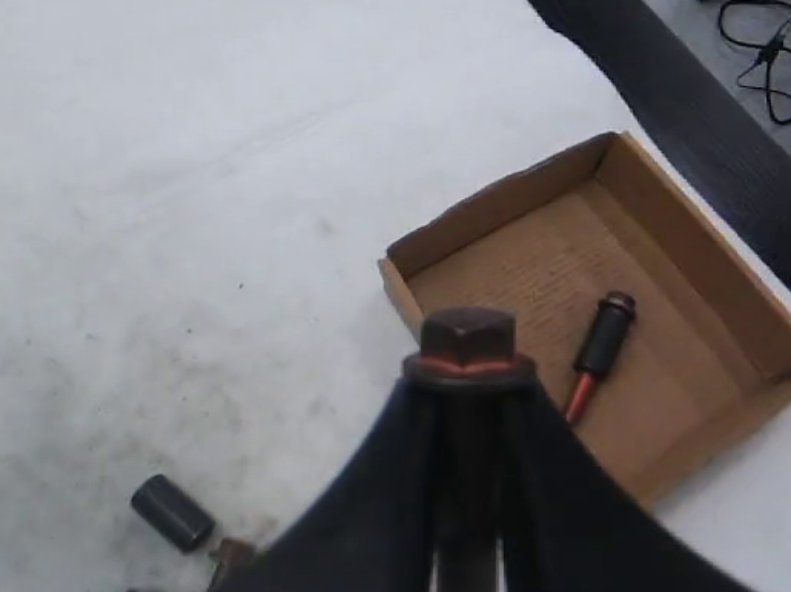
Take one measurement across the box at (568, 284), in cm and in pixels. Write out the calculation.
Physical size: about 16.6 cm
Edges: (483, 187), (716, 453)
Size in pixels = sqrt((716 - 483)^2 + (453 - 187)^2) = 354 px
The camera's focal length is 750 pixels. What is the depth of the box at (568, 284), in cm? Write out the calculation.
Depth = focal length * physical size / size in pixels = 750 * 16.6 / 354 = 35.2 cm
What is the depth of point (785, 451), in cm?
38.0
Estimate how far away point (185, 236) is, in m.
0.40
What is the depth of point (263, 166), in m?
0.42
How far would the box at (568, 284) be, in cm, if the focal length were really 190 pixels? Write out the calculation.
Depth = focal length * physical size / size in pixels = 190 * 16.6 / 354 = 8.9 cm
